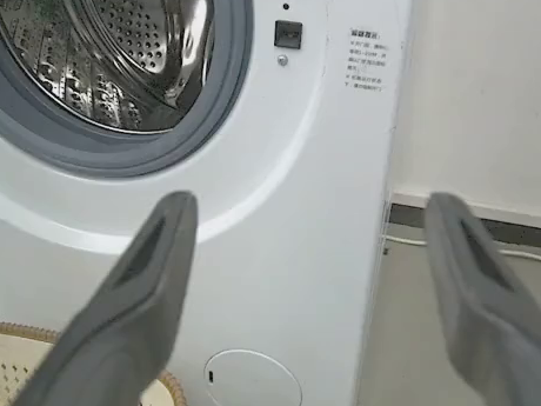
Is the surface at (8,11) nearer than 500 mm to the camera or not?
no
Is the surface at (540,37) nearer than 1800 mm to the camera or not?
yes
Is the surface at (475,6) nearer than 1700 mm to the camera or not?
yes
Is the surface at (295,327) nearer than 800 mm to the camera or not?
yes
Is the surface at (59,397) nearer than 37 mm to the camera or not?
no
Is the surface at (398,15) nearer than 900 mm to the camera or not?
yes
